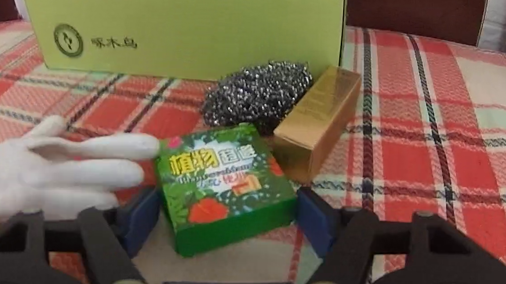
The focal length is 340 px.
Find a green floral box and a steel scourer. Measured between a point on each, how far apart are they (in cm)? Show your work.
Green floral box: pixel (225, 184), depth ≈ 13.7 cm
Steel scourer: pixel (257, 99), depth ≈ 18.7 cm
Gap in the image plane ≈ 4.1 cm
Depth gap = 18.7 - 13.7 = 5.0 cm
Distance = √(gap in the image plane² + depth gap²) = √(4.1² + 5.0²) = 6.5 cm
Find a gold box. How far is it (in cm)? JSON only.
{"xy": [320, 126], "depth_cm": 17.0}
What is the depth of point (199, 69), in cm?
25.3
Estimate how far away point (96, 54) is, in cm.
27.2
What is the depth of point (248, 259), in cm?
13.5
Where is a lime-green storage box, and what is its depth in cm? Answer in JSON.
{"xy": [189, 23], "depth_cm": 22.9}
